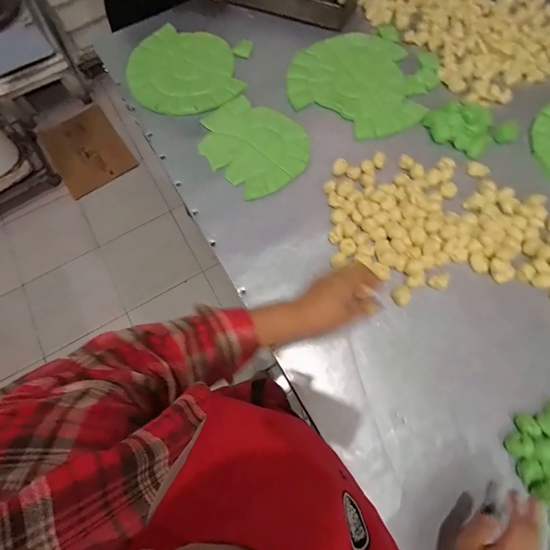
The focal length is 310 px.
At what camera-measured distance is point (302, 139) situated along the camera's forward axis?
67.0cm

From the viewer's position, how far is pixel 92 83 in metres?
1.905

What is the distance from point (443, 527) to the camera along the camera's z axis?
0.439m

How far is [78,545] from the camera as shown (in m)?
0.146

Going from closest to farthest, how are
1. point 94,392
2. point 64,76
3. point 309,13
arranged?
point 94,392 < point 309,13 < point 64,76

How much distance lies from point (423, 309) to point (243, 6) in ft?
2.984

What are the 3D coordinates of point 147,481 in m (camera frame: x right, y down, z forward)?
(-0.076, 0.122, 0.183)

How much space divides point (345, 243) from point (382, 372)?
0.233 metres

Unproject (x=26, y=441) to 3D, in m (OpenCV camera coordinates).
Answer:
(-0.146, 0.097, 0.181)

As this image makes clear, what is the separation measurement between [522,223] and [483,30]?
1.718 ft

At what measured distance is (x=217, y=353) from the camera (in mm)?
379

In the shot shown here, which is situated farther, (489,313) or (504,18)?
(504,18)

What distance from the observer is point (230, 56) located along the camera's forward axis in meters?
0.772

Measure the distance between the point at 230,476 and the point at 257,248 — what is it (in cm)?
44.5

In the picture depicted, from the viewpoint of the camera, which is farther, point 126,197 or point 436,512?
point 126,197

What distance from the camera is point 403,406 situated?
496 mm

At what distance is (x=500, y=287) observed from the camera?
1.826 ft

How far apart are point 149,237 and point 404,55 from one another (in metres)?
1.369

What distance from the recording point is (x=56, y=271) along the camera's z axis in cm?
157.0

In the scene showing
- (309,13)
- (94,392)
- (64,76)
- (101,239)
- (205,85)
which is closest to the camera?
(94,392)

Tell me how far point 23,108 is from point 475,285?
2.495 m

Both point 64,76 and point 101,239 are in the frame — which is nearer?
point 101,239

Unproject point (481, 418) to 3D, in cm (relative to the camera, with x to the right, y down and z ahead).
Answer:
(32.1, 22.3, 48.3)
